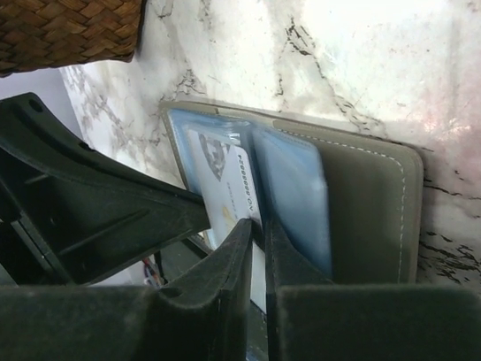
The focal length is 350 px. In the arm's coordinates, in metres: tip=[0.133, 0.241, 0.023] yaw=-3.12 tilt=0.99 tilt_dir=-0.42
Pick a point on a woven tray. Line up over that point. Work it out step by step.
Woven tray: pixel (55, 15)
Spot straight below the gripper: (282, 216)
Error right in the image ~ -0.120 m
Error up in the image ~ 0.079 m
Image right, in the arm's axes = (cos(yaw), sin(yaw)) = (cos(-3.12), sin(-3.12)) = (-1.000, -0.022)
Image up, in the arm's axes = (-sin(yaw), cos(yaw)) = (0.022, -1.000)
Move = error right * image right + error up * image up = -0.120 * (-1.000, -0.022) + 0.079 * (0.022, -1.000) = (0.122, -0.076) m
Target = tip + move = (0.133, 0.241) + (0.122, -0.076) = (0.255, 0.165) m
Length of the move = sqrt(0.122**2 + (-0.076)**2) = 0.144 m
Lined up already (within 0.02 m)? 0.144 >= 0.02, so no
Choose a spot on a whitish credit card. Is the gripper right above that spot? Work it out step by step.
Whitish credit card: pixel (222, 161)
Spot straight below the gripper: (282, 216)
Error right in the image ~ -0.021 m
Error up in the image ~ 0.023 m
Image right, in the arm's axes = (cos(yaw), sin(yaw)) = (cos(-3.12), sin(-3.12)) = (-1.000, -0.022)
Image up, in the arm's axes = (-sin(yaw), cos(yaw)) = (0.022, -1.000)
Move = error right * image right + error up * image up = -0.021 * (-1.000, -0.022) + 0.023 * (0.022, -1.000) = (0.022, -0.023) m
Target = tip + move = (0.133, 0.241) + (0.022, -0.023) = (0.155, 0.218) m
Length of the move = sqrt(0.022**2 + (-0.023)**2) = 0.032 m
Lined up (within 0.02 m)? 0.032 >= 0.02, so no
